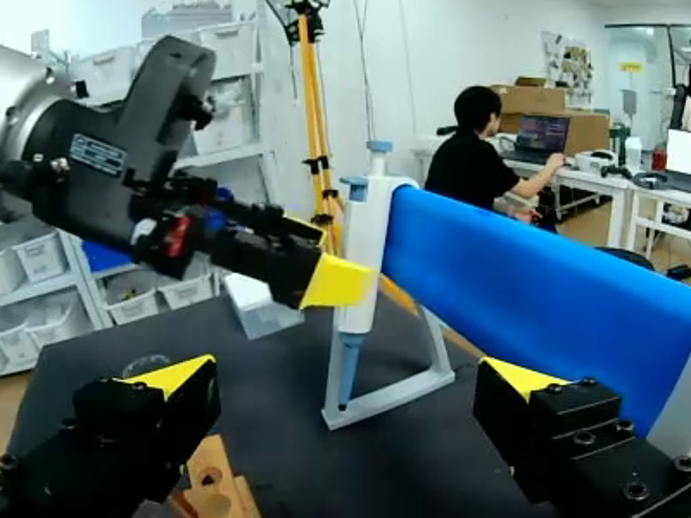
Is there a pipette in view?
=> yep
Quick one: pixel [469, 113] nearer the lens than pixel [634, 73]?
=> yep
